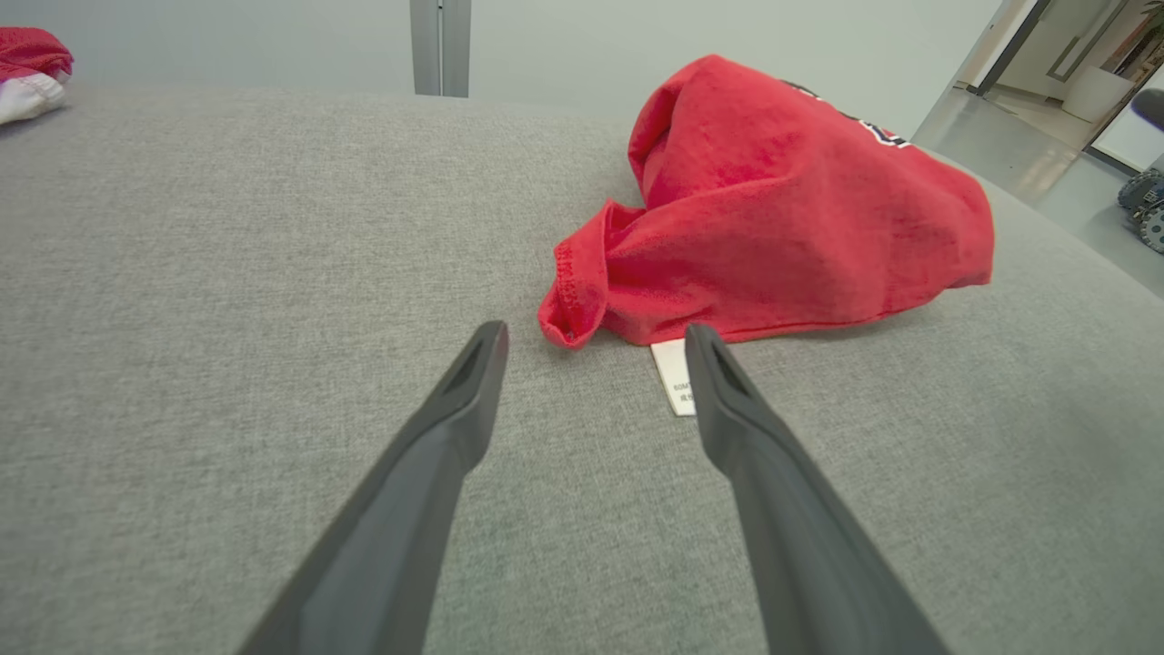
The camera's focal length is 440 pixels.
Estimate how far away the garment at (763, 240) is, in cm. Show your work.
Physical size ≈ 10.7 cm
Edges: (756, 71), (768, 334)
Size in the image = √((768 − 756)² + (334 − 71)²) = 263 px
Depth = focal length × physical size / size in the image = 440 × 10.7 / 263 = 17.9 cm
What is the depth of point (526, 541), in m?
0.124
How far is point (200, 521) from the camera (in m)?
0.109
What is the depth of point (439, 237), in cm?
20.0
